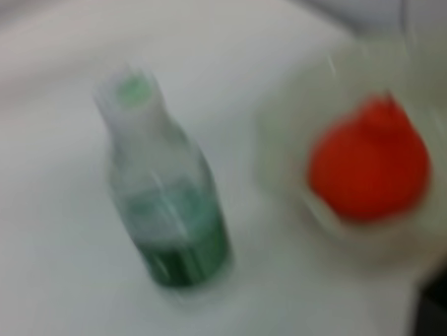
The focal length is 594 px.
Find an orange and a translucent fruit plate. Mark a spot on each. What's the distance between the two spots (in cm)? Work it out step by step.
Orange: at (367, 170), depth ≈ 39.3 cm
Translucent fruit plate: at (283, 131), depth ≈ 47.5 cm
Offset in the image plane ≈ 6.1 cm
Depth offset = 47.5 − 39.3 = 8.2 cm
Distance = √(offset in the image plane² + depth offset²) = √(6.1² + 8.2²) = 10.2 cm
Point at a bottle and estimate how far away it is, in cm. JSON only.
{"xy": [163, 204], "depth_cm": 32.9}
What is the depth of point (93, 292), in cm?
41.8
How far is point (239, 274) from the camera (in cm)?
40.7
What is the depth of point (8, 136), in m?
0.548
